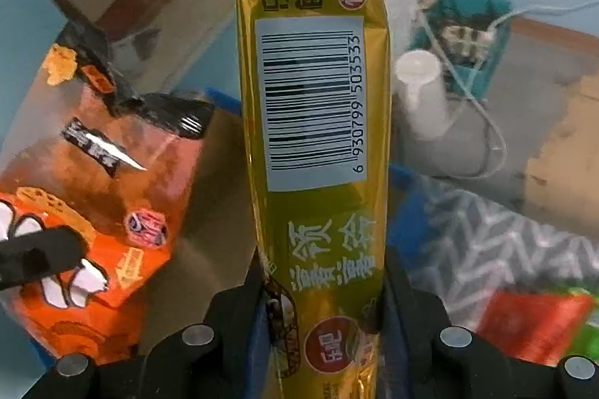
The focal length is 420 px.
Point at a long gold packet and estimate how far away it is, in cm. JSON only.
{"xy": [314, 51], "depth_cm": 7.4}
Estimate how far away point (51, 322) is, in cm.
14.0
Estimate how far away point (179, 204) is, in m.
0.152
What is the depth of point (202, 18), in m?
0.595
